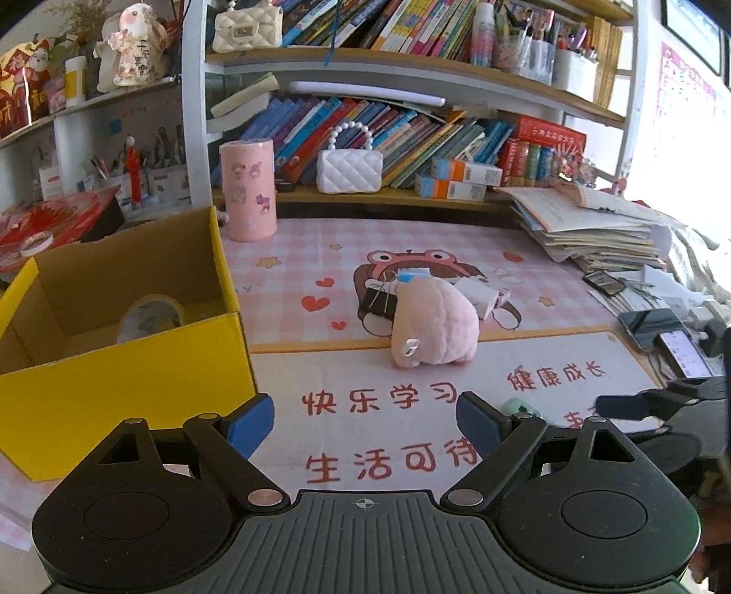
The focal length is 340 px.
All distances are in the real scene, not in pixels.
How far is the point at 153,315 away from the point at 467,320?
27.2 cm

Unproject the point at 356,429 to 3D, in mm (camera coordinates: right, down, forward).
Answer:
(-8, 90, 261)

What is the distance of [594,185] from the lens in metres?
0.673

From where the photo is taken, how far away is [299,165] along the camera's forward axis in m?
0.629

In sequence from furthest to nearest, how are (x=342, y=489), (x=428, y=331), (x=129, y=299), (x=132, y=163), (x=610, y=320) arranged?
(x=132, y=163), (x=610, y=320), (x=129, y=299), (x=428, y=331), (x=342, y=489)

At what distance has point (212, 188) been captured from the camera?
0.611 m

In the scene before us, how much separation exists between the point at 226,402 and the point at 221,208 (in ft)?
1.729

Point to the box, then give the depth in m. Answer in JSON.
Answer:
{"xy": [123, 389], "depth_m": 0.165}

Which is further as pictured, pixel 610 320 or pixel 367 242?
pixel 367 242

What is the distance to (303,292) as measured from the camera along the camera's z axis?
16.24 inches

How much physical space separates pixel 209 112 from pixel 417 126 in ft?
1.377

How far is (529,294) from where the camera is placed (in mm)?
451

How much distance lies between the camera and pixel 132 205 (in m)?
0.619

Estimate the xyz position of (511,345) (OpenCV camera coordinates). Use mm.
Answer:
(163, 33, 358)

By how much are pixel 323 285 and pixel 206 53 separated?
1.628 ft

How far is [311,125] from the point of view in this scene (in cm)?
59.5

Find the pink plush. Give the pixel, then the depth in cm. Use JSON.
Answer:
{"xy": [434, 327], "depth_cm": 28.0}

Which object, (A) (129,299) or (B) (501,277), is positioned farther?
(B) (501,277)

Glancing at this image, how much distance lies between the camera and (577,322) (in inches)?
15.90
